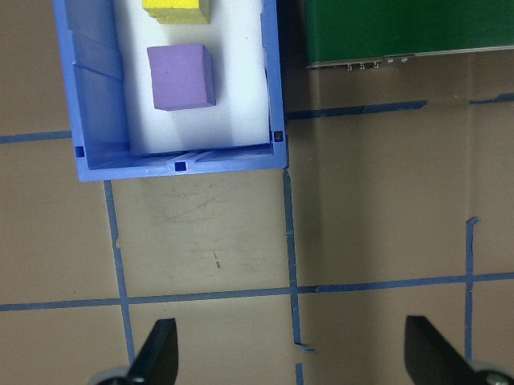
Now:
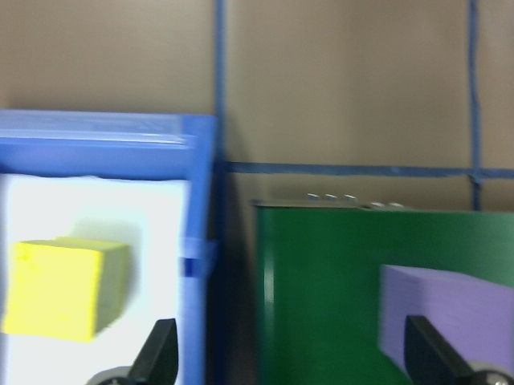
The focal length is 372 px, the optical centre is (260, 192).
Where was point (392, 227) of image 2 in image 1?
out of view
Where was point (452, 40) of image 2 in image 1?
out of view
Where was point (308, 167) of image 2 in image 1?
out of view
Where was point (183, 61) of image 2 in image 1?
out of view
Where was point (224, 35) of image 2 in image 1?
out of view
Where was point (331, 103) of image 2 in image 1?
out of view
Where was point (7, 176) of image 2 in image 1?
out of view
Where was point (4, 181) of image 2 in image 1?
out of view
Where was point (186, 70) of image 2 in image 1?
out of view
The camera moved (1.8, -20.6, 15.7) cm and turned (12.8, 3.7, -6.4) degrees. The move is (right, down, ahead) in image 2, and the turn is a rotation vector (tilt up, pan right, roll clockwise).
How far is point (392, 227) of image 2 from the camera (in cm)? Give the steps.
Same point in image 1: out of view, so can't triangulate
Depth ~ 27.0 cm
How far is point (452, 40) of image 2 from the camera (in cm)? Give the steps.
Same point in image 1: out of view, so can't triangulate
Depth ~ 35.2 cm
